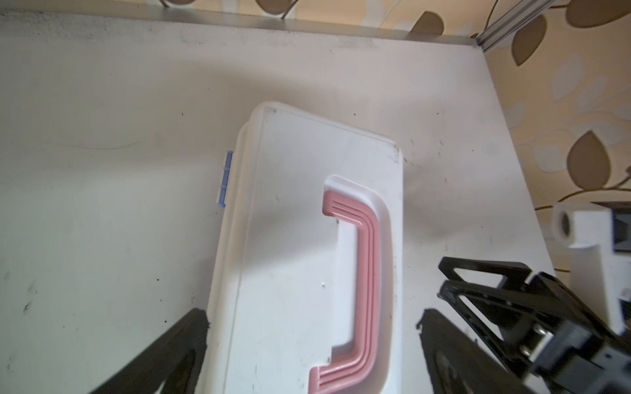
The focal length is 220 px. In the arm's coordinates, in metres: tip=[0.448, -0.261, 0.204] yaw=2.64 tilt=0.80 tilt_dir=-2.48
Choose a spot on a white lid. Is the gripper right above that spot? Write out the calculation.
White lid: pixel (290, 204)
Going straight down, the gripper lands at: (281, 302)
Gap right in the picture ~ 0.004 m
Gap up in the picture ~ 0.059 m
Picture right, in the arm's axes = (cos(yaw), sin(yaw)) = (cos(2.64), sin(2.64)) = (-0.877, 0.481)
Picture up, in the arm's axes = (-sin(yaw), cos(yaw)) = (-0.481, -0.877)
Move = gap right * picture right + gap up * picture up = 0.004 * (-0.877, 0.481) + 0.059 * (-0.481, -0.877) = (-0.032, -0.050) m
New position = tip + move = (0.448, -0.261) + (-0.032, -0.050) = (0.416, -0.311) m
Length of the move = sqrt((-0.032)**2 + (-0.050)**2) = 0.059 m
Lined up (within 0.02 m)? 0.059 >= 0.02, so no
